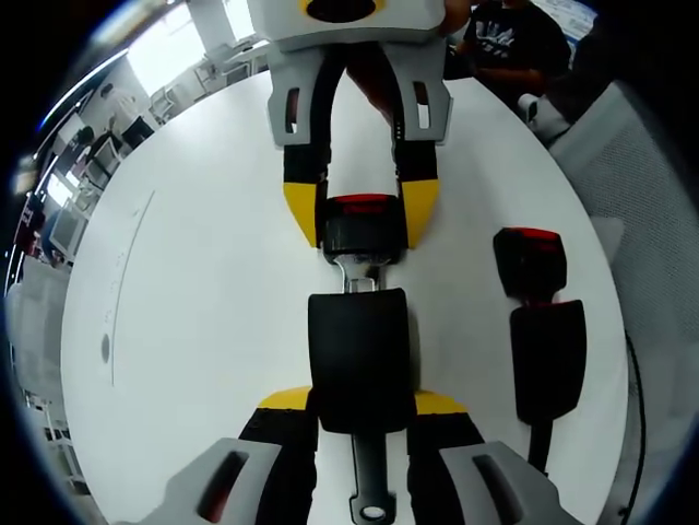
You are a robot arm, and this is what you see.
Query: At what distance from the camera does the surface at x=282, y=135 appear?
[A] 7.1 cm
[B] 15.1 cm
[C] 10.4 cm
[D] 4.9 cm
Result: C
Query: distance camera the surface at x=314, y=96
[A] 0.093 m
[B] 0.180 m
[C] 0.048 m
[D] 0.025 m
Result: A
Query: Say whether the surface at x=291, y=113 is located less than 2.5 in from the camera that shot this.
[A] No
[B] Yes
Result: A
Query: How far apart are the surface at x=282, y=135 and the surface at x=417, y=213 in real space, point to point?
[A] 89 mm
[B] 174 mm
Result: A
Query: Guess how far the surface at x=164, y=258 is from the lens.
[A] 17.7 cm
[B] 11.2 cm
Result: A
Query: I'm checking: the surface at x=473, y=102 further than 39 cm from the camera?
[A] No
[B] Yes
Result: A
